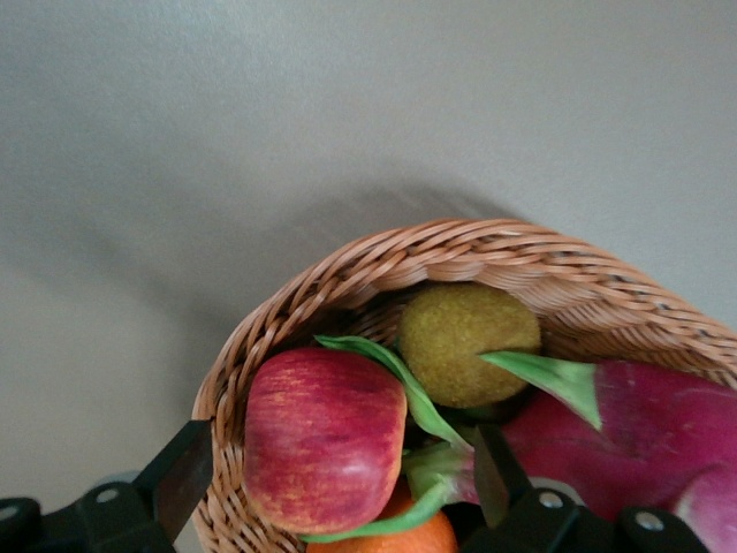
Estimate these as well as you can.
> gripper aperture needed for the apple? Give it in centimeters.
5.9 centimeters.
